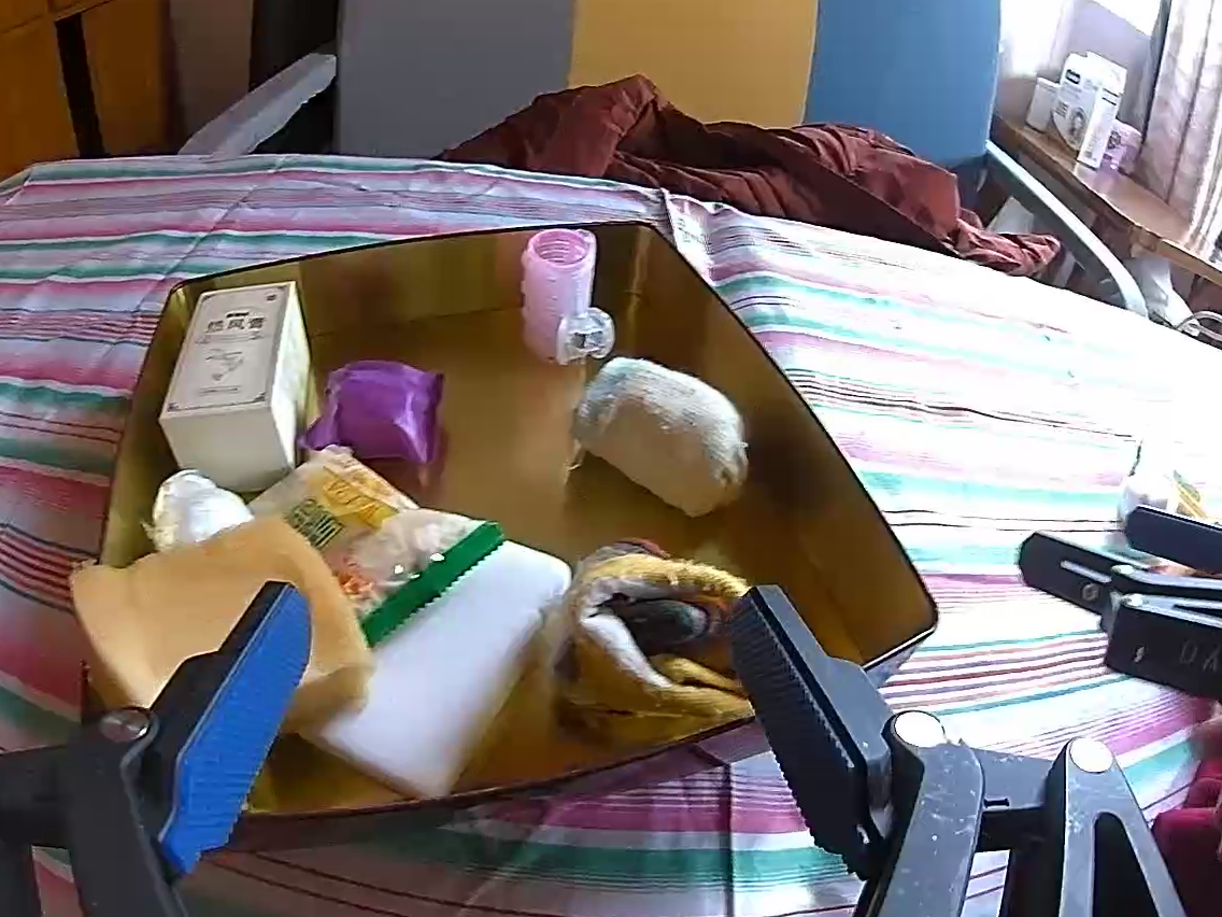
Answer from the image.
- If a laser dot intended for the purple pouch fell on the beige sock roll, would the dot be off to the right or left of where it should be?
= right
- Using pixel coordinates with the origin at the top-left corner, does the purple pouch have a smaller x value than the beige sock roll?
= yes
